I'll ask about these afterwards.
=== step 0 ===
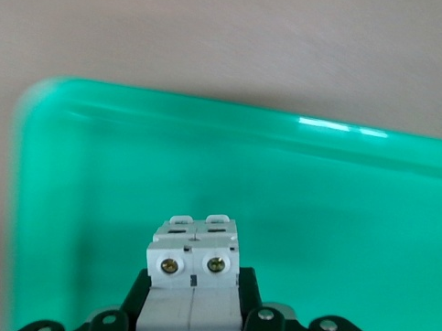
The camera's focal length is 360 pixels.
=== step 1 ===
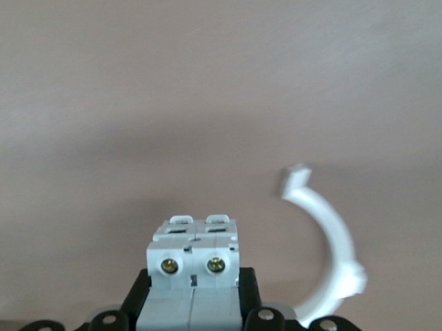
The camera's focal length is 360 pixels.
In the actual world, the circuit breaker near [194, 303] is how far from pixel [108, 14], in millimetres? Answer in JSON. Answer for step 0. {"value_mm": 174}
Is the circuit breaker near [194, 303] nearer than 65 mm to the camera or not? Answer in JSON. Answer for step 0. {"value": false}
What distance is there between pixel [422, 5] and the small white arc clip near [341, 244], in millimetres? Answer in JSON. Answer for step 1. {"value_mm": 183}
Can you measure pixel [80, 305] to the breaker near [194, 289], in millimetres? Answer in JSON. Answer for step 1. {"value_mm": 216}
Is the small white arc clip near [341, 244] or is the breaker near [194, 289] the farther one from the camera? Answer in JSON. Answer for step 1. {"value": "small white arc clip"}
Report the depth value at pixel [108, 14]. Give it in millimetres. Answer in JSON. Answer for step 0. {"value_mm": 211}
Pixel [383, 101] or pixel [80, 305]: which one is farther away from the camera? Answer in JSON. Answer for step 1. {"value": "pixel [80, 305]"}
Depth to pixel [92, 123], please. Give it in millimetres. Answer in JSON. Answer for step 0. {"value_mm": 225}
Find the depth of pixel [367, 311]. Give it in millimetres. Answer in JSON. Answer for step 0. {"value_mm": 235}
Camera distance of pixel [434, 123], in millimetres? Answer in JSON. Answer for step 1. {"value_mm": 256}
